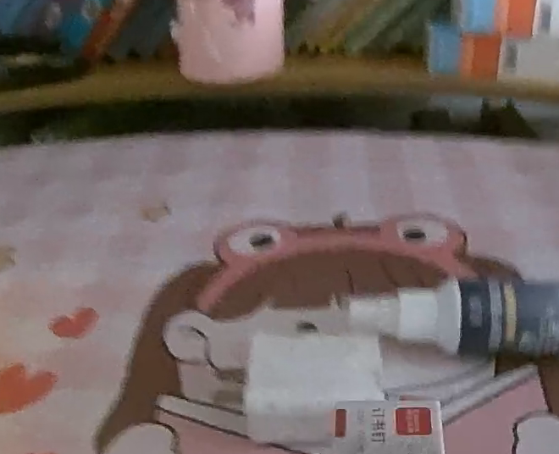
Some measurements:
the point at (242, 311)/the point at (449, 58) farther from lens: The point at (449, 58).
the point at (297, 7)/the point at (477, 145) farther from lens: The point at (297, 7).
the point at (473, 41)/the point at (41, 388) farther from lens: The point at (473, 41).
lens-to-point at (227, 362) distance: 0.271 meters.
